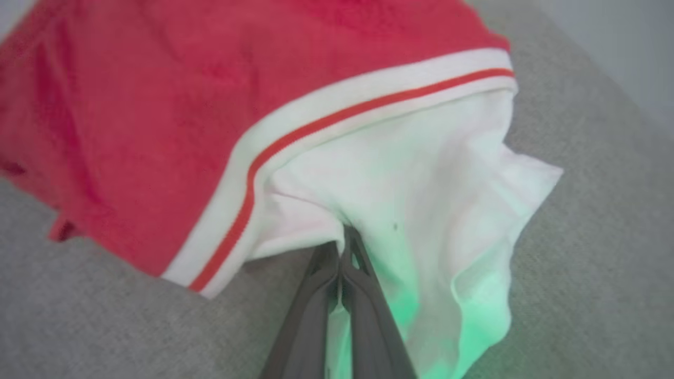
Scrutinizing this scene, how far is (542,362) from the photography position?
0.114m

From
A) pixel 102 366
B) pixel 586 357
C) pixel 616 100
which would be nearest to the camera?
pixel 102 366

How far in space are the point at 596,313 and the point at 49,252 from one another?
0.244 meters

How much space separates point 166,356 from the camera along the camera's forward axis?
0.093m

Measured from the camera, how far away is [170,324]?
0.095 m

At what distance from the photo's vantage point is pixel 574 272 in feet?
0.416

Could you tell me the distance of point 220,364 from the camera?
0.095 metres

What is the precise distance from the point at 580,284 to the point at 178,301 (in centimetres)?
18.5

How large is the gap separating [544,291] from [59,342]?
0.668ft

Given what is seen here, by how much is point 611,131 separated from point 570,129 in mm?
42

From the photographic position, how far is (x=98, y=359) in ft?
0.296

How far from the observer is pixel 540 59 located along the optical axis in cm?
16.6

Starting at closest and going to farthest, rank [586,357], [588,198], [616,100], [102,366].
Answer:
[102,366] → [586,357] → [588,198] → [616,100]

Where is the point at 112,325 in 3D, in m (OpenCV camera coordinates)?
(-0.082, 0.050, 0.092)

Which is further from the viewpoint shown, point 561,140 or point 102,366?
point 561,140

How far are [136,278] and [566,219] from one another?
0.201 m

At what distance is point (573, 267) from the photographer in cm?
12.8

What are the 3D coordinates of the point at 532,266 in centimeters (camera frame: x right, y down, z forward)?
(9.4, 3.7, 12.3)

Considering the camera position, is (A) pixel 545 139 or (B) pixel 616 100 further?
(B) pixel 616 100

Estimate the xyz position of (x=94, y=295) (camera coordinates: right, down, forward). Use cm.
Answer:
(-9.0, 4.0, 9.3)

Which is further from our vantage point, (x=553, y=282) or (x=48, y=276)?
(x=553, y=282)

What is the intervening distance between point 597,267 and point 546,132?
0.254 feet

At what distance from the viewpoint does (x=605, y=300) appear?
0.128 meters
